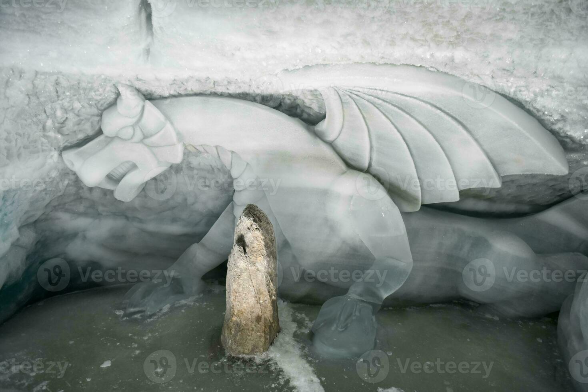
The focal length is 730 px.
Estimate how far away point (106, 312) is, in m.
4.079
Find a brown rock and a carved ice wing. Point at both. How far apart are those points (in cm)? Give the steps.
Brown rock: at (251, 286), depth ≈ 350.2 cm
Carved ice wing: at (426, 130), depth ≈ 382.7 cm
Gap in the image plane ≈ 118.9 cm
Depth gap = 382.7 - 350.2 = 32.5 cm
Total distance = √(gap in the image plane² + depth gap²) = √(118.9² + 32.5²) = 123.3 cm
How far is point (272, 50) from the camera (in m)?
3.592
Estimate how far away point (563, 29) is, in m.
3.455
